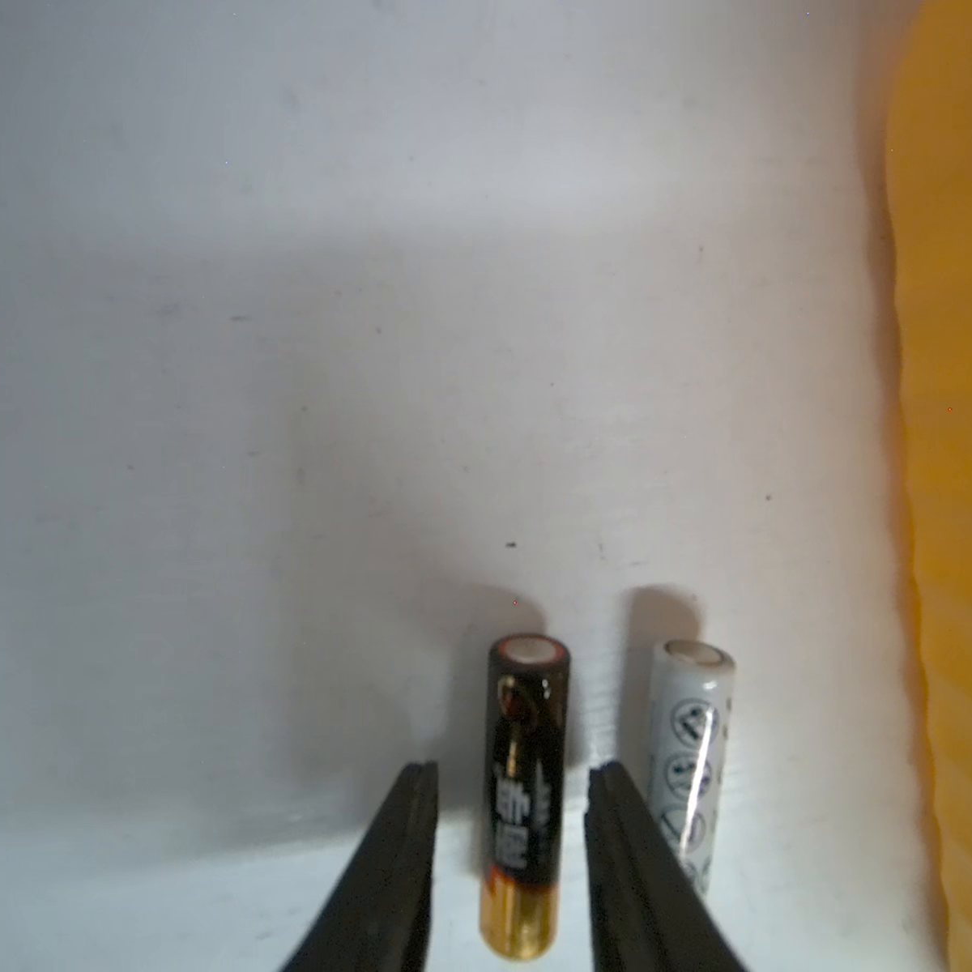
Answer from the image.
Question: Left or right: where is the white battery located at (694, 670) relative to the jaws?
Answer: right

Question: Up or down relative to the camera picture to get the arm pointing at the gold-black battery located at (526, 662)?
Answer: up

Question: how much up/down does the arm need to go, in the end effector's frame, to face the white battery located at (694, 670) straight on
Report lengths in centimeters. Number only. Count up as positive.
Answer: 2.0

Question: Along the tool's pointing axis, how far past the tip is the white battery located at (694, 670) in centimeters? Number only.
Answer: 0.5

